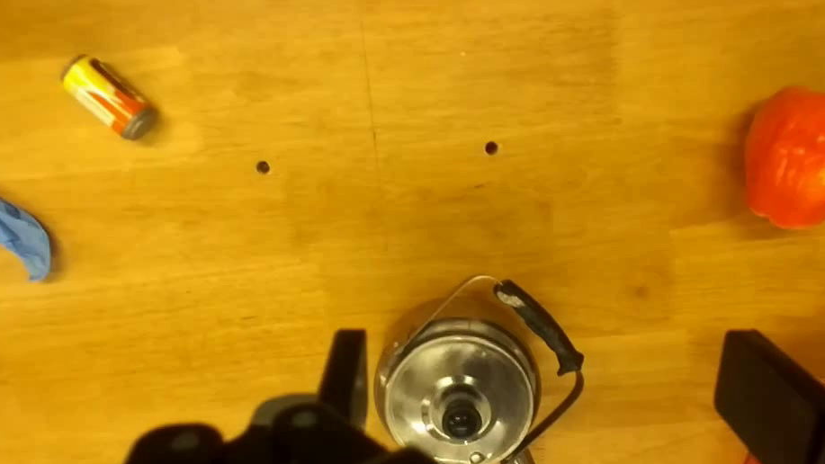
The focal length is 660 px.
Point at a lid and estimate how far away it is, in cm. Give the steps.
Location: (461, 390)
Edges: (394, 358), (530, 424)
Apparent size = √((530 − 394)² + (424 − 358)²) = 151 px
True size ≈ 9.7 cm
Distance = focal length × true size ÷ apparent size = 660 × 9.7 ÷ 151 = 42.4 cm
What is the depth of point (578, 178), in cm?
46.1
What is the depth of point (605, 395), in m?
0.503
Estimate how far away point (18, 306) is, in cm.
49.7
